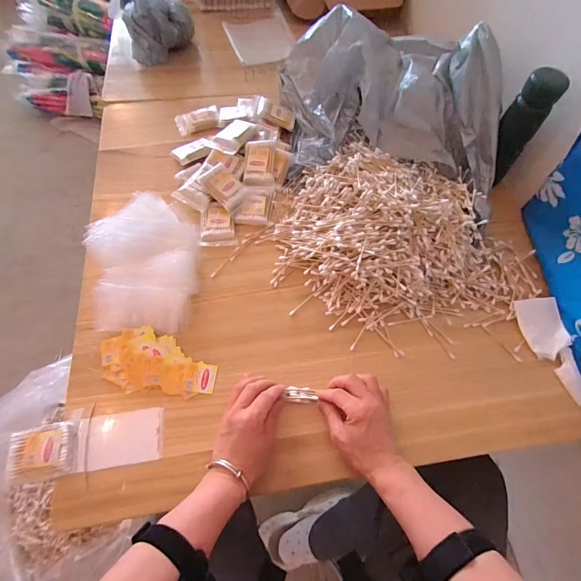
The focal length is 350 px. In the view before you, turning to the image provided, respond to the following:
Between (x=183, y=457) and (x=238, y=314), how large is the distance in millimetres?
198

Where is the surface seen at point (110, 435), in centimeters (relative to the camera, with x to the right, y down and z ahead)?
(-22.7, 18.3, 43.6)

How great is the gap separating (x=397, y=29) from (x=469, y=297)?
783mm

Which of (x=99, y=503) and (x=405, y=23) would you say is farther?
(x=405, y=23)

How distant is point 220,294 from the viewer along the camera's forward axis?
0.512 metres

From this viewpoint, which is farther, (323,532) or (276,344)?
(323,532)

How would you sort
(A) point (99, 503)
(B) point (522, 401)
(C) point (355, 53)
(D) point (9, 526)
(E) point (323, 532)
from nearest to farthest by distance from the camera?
(A) point (99, 503)
(B) point (522, 401)
(C) point (355, 53)
(E) point (323, 532)
(D) point (9, 526)

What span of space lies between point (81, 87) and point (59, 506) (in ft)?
5.259

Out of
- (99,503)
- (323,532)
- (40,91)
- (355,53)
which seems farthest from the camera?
(40,91)

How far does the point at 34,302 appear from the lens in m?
1.181

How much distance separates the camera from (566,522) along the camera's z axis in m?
0.605

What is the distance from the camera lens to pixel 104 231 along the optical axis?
0.519 metres

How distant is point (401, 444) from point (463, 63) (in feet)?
1.941

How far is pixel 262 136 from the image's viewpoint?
630 millimetres

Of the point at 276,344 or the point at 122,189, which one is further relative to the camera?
the point at 122,189

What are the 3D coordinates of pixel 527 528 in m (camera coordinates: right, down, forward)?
(0.465, 0.468, 0.679)

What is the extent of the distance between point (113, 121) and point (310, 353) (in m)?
0.646

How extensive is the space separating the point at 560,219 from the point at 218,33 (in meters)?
0.959

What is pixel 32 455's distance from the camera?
0.412 meters

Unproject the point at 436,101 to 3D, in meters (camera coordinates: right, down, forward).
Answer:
(0.248, -0.321, 0.587)

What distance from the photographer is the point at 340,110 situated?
592 mm

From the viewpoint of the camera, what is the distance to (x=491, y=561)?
28.6 centimetres

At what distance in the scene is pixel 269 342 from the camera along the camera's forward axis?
0.496m
